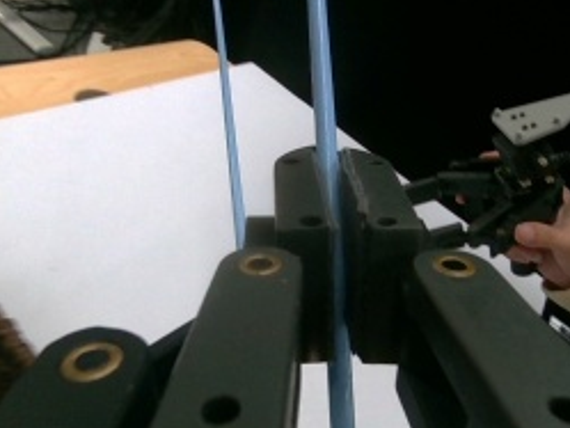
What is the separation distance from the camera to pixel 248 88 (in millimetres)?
672

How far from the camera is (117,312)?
34.5cm

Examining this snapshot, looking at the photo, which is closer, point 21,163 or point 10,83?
point 21,163

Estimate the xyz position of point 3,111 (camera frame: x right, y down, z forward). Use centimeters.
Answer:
(-26.6, -9.7, 47.8)

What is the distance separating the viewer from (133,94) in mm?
553

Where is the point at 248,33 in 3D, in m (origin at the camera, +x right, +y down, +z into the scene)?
(-0.104, -0.523, 1.462)

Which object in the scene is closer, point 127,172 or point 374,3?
point 127,172

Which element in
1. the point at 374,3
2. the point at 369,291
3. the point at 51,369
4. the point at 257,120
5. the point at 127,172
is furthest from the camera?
the point at 374,3

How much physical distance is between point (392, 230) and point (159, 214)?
369 mm

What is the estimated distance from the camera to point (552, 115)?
395 millimetres

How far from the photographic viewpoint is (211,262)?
16.33 inches

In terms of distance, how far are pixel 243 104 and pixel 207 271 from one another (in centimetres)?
29.7

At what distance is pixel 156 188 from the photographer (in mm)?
454

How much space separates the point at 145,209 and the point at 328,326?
0.361 metres

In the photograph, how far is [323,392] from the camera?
361 mm

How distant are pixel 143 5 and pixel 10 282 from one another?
5.350ft

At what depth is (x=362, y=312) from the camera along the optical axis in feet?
0.297

